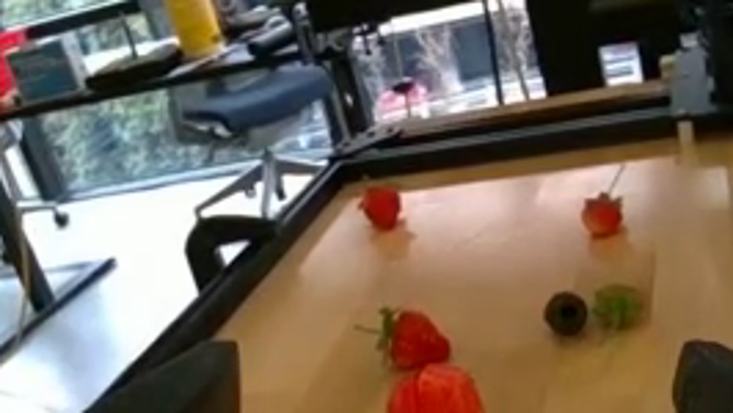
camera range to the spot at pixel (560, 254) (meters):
0.59
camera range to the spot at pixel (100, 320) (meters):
2.70
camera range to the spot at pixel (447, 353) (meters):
0.50
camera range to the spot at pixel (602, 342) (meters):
0.47
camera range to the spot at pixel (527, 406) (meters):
0.43
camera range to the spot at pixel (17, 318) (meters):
2.86
